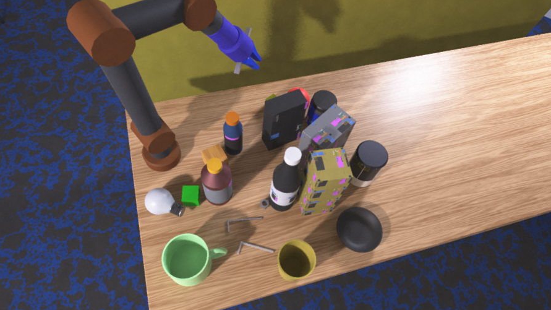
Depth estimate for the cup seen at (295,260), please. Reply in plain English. 79.3cm from the camera.
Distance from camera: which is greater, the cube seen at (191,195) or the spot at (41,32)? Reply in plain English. the spot at (41,32)
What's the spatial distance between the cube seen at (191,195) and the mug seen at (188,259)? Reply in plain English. Estimated: 13.7cm.
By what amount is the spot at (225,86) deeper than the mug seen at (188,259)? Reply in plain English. Roughly 53.6cm farther from the camera.
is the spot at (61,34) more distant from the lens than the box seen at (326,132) yep
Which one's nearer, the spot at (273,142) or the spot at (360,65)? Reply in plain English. The spot at (273,142), I think.
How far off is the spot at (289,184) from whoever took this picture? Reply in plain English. It's about 71.7cm away.
